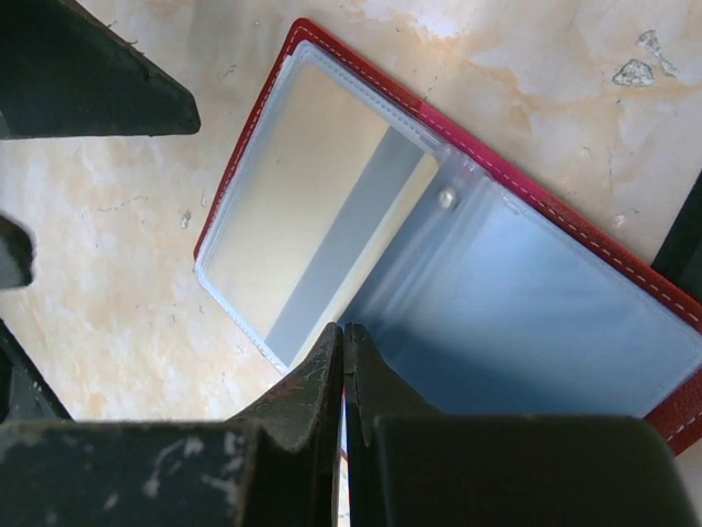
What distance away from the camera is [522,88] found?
0.118m

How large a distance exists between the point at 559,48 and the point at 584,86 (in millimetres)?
11

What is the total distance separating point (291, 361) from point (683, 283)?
113 mm

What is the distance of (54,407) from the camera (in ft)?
1.011

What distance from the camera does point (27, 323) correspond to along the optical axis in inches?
12.80

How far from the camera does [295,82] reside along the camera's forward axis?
5.96 inches

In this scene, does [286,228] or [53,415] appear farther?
[53,415]

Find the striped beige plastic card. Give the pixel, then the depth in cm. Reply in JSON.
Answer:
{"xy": [317, 237], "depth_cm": 14.9}

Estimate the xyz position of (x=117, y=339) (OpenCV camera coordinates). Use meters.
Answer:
(-0.123, 0.040, 0.251)

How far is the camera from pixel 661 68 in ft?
0.328

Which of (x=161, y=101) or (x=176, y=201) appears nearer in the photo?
(x=161, y=101)

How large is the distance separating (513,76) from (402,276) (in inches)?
2.35

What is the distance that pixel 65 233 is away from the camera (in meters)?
0.279

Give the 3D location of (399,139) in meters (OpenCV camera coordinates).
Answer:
(0.014, -0.034, 0.131)

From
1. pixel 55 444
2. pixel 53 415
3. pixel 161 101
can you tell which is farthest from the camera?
pixel 53 415

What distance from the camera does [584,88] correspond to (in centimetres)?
11.0

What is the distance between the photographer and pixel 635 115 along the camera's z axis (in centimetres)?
10.4

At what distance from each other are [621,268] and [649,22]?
0.176ft
